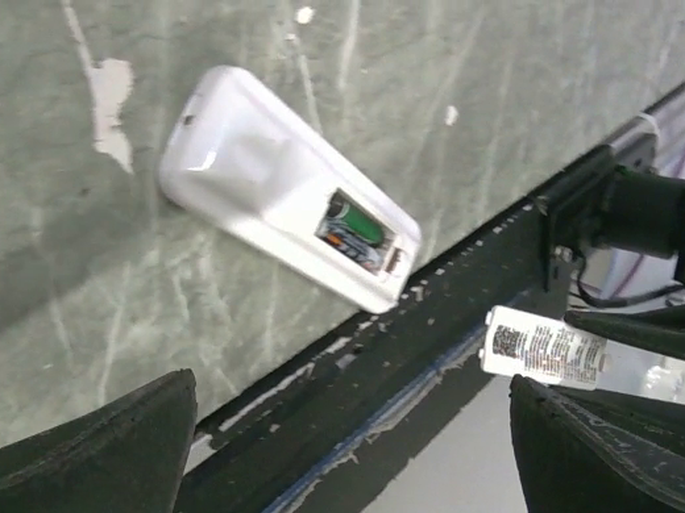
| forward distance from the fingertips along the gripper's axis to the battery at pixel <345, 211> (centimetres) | 9.8 |
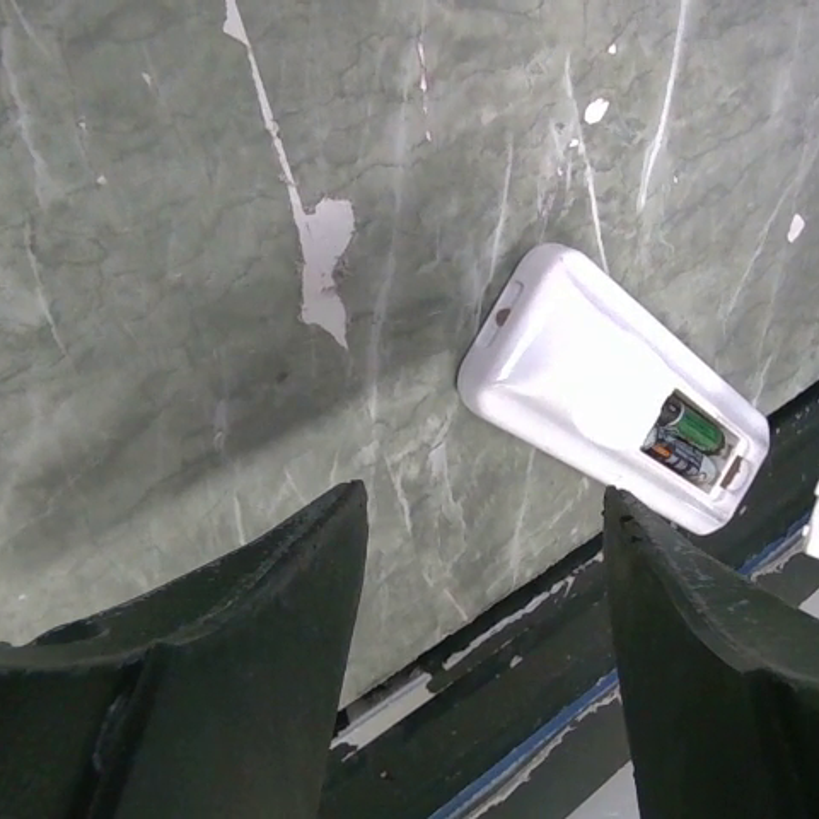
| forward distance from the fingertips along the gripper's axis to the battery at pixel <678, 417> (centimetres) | 6.0 |
